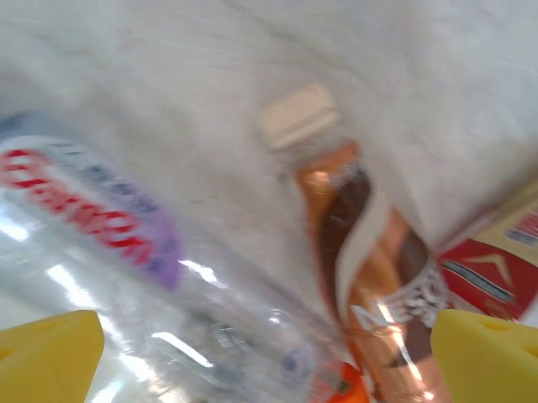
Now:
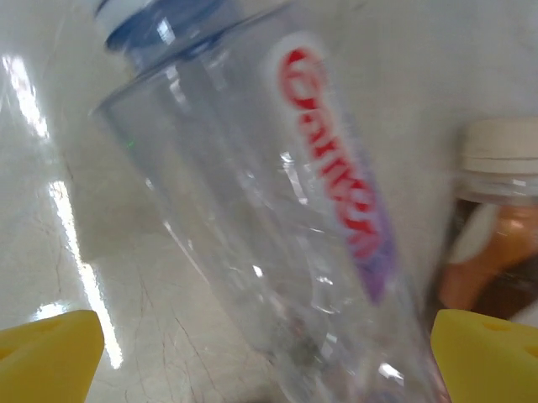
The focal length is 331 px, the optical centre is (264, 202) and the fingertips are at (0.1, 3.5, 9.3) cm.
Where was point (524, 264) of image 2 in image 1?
[338, 204]
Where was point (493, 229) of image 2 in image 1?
[302, 187]
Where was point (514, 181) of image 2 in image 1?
[302, 144]
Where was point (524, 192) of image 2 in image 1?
[314, 149]
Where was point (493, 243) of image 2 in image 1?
[310, 196]
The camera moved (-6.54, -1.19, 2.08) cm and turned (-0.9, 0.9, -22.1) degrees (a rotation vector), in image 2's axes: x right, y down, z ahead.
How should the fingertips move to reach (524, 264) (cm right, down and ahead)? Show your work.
Same point in image 1: (338, 204)
Lens distortion: small
Corrected for the turn = (338, 204) rotated by (0.9, -0.9, 22.1) degrees = (327, 226)
Shift in x = 327 - 524 = -197 px
Pixels from centre = 327 - 264 = 63 px
Depth = (focal length × move right - pixels from centre × move ahead) / shift = (331 × (-6.54) - 63 × 2.08) / (-197) = (-2164.74 - 131.04) / (-197) = -2295.78 / (-197) = 11.7 cm
Right of the camera ≈ 9.4 cm
Down from the camera ≈ 2.2 cm
From the fingertips = (right, down, depth) - fingertips = (9.4, 2.2, 11.7) - (0.1, 3.5, 9.3) = (9.3, -1.3, 2.4) cm
Between the fingers? no
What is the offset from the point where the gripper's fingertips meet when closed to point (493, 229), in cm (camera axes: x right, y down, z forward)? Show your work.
Same point in image 1: (302, 187)
Lens distortion: small
Corrected for the turn = (302, 187) rotated by (0.9, -0.9, 22.1) degrees = (301, 196)
Shift in x = 301 - 493 = -192 px
Pixels from centre = 301 - 264 = 37 px
Depth = (focal length × move right - pixels from centre × move ahead) / shift = (331 × (-6.54) - 37 × 2.08) / (-192) = (-2164.74 - 76.96) / (-192) = -2241.7 / (-192) = 11.7 cm
Right of the camera = (x - centre x) × depth / focal length = (493 - 264) × 11.7 / 331 = 8.1 cm
Down from the camera = (y - centre y) × depth / focal length = (229 - 202) × 11.7 / 331 = 1.0 cm
From the fingertips = (right, down, depth) - fingertips = (8.1, 1.0, 11.7) - (0.1, 3.5, 9.3) = (8.0, -2.5, 2.4) cm
Between the fingers? no
